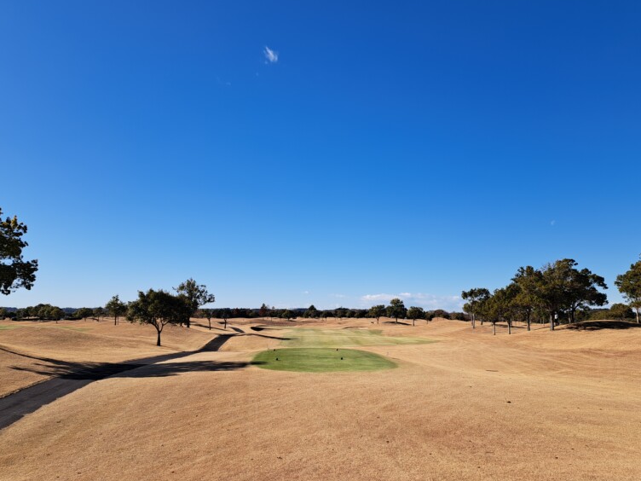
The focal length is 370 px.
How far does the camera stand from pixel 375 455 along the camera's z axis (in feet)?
32.5

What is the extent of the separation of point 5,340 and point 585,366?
59.1 meters

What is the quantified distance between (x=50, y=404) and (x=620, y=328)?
71.5 meters

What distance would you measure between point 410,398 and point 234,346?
4179 cm

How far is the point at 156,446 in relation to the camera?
11.4 metres

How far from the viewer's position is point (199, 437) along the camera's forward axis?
1203cm

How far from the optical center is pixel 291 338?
64.7 metres

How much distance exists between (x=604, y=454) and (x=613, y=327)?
62896mm

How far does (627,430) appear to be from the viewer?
454 inches

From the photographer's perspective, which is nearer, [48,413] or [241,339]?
[48,413]

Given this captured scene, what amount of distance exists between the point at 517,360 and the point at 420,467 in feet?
97.9

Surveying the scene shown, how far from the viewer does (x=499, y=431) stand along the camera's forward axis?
1143 cm

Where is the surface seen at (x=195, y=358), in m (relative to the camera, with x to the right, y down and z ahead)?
(-12.58, 12.03, 37.40)

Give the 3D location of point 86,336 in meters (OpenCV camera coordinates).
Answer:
(-31.10, 12.91, 49.75)

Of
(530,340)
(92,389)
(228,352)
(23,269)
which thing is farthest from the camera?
(530,340)

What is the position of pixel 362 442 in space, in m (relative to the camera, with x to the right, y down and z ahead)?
(1.27, 6.07, 10.90)

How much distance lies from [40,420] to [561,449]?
18241 millimetres

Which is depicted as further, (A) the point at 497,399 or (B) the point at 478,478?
(A) the point at 497,399

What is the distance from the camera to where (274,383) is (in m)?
20.1

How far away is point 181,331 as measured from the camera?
7412 cm

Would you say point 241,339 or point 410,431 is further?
point 241,339

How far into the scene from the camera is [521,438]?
1085cm

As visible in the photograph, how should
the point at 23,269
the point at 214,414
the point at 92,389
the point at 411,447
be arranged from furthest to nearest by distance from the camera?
the point at 23,269
the point at 92,389
the point at 214,414
the point at 411,447
